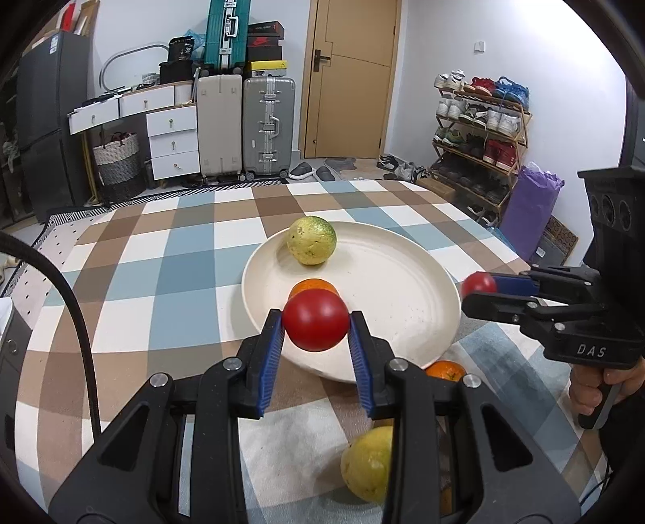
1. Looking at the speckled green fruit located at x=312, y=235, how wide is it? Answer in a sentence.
I'd estimate 1.9 in.
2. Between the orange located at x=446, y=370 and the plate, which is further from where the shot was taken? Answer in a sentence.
It would be the plate.
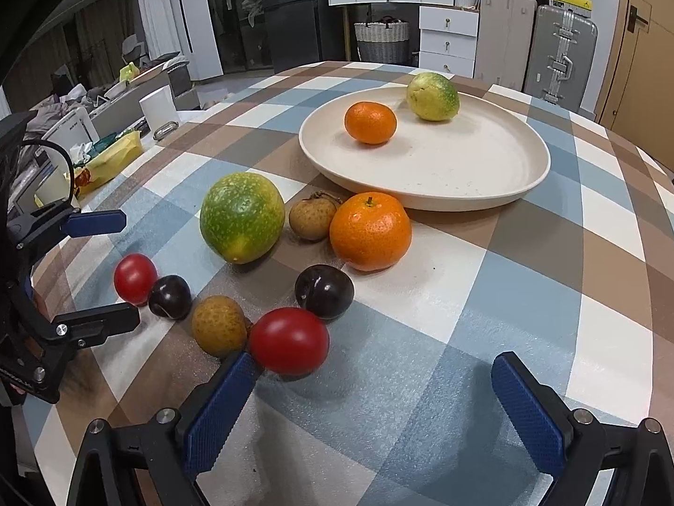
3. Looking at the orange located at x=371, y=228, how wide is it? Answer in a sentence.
I'd estimate 1.5 in.
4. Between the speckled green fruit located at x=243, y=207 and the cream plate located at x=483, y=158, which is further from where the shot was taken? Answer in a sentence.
It would be the cream plate.
